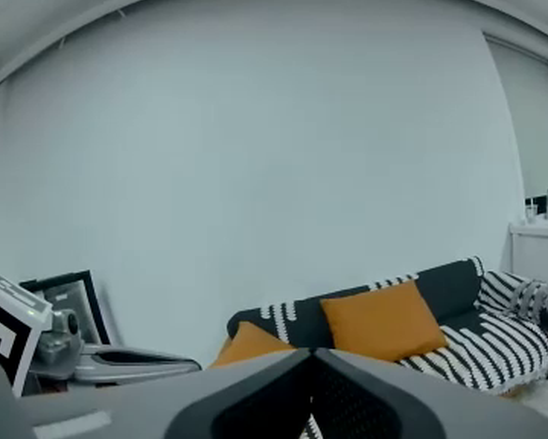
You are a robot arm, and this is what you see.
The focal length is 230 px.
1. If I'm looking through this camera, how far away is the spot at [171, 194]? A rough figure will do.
about 1.3 m
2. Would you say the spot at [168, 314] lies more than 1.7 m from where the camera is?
nope
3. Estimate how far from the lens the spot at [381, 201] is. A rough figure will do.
about 1.2 m
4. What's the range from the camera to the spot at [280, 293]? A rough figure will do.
about 1.3 m
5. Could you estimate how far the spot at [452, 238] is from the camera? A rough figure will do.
about 1.2 m
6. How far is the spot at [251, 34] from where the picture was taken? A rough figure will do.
about 1.3 m
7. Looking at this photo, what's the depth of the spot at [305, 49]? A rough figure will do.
about 1.3 m
